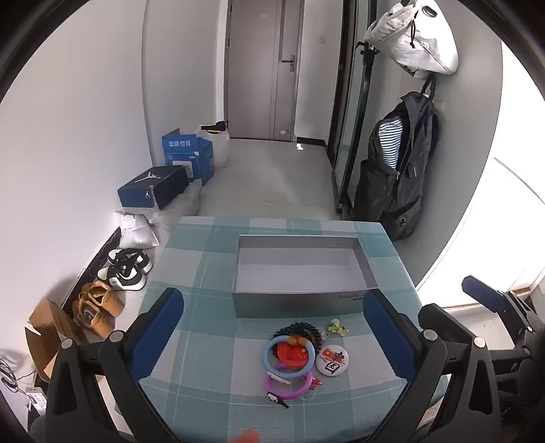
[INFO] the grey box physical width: 11.5 centimeters
